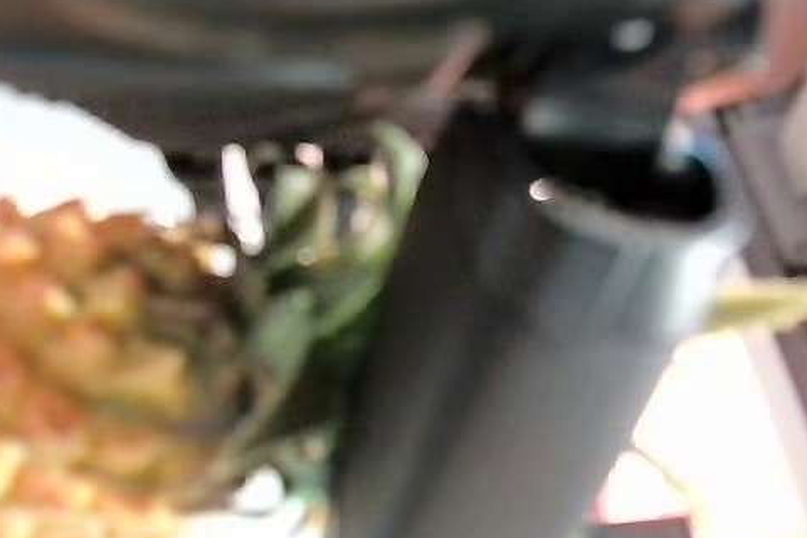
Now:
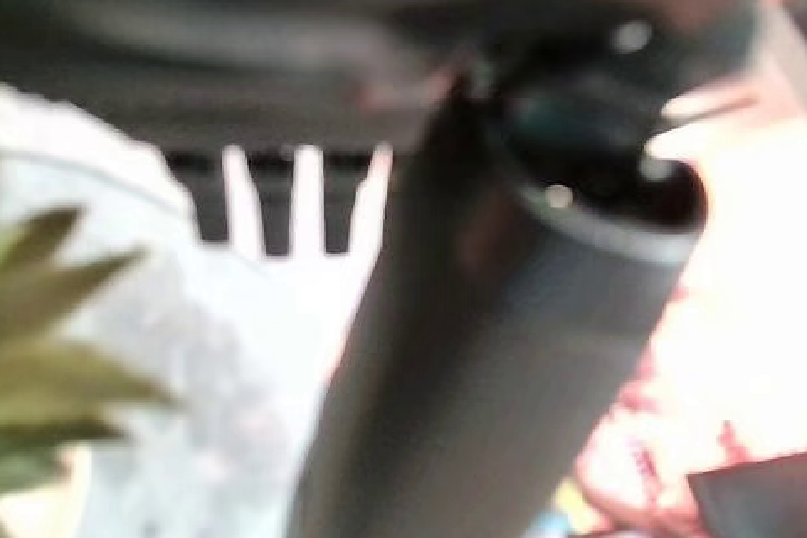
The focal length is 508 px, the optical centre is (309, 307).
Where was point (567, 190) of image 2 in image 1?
on the gripper
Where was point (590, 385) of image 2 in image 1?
on the gripper
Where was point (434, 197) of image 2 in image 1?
on the gripper
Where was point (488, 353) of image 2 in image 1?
on the gripper
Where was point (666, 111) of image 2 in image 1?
on the gripper
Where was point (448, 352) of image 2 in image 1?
on the gripper
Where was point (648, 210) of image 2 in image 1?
on the gripper
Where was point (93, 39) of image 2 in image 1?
on the gripper
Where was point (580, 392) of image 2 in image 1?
on the gripper
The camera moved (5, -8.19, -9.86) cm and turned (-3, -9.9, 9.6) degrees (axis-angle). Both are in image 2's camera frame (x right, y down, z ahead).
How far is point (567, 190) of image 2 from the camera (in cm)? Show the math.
Same point in image 1: it moves with the camera, so can't triangulate
Depth by eye ≈ 5.9 cm
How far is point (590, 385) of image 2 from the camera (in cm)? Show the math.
Same point in image 1: it moves with the camera, so can't triangulate
Depth by eye ≈ 6.3 cm
